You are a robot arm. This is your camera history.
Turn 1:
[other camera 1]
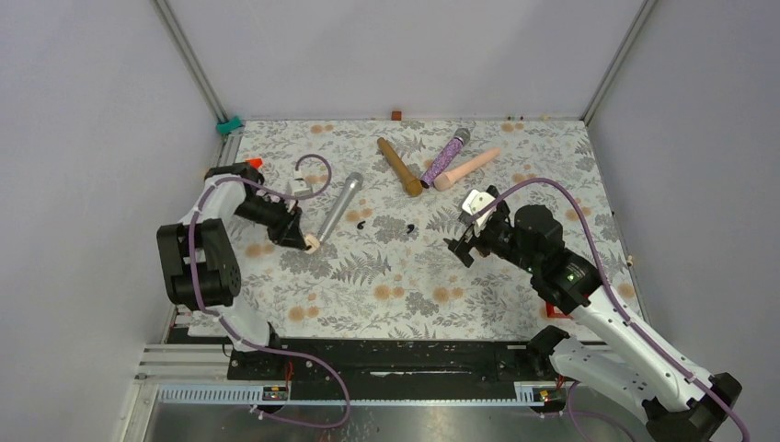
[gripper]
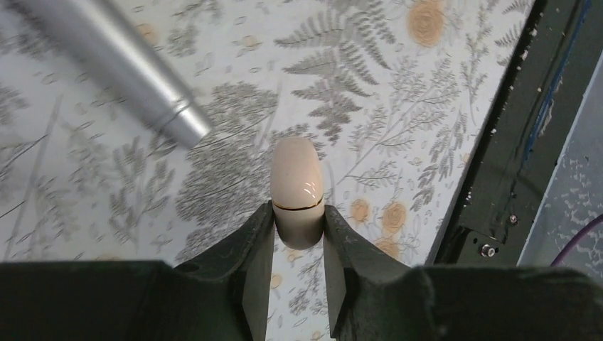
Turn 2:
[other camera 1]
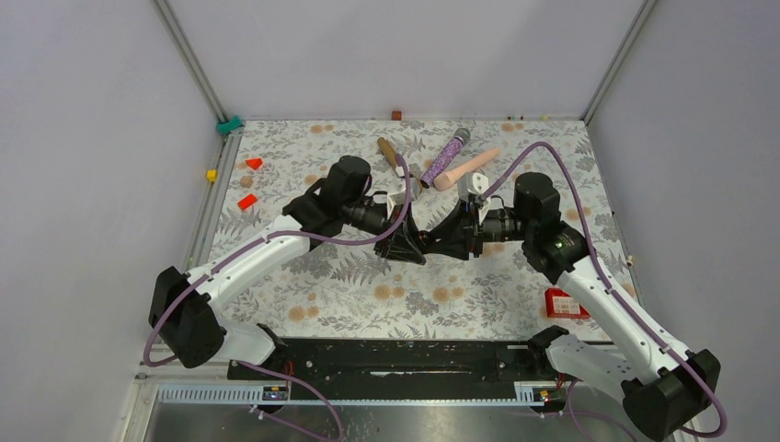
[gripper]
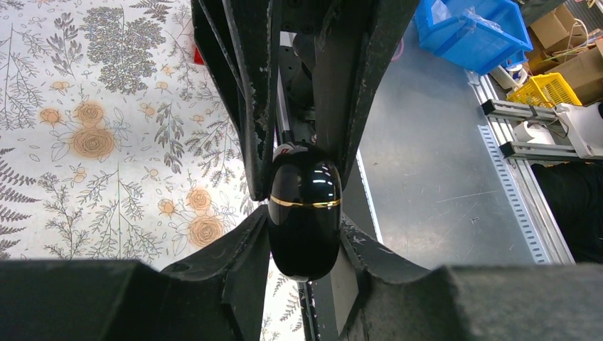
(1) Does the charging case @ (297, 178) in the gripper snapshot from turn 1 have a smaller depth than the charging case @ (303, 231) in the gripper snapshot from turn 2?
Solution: No
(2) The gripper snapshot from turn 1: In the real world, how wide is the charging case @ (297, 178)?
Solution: 21 mm
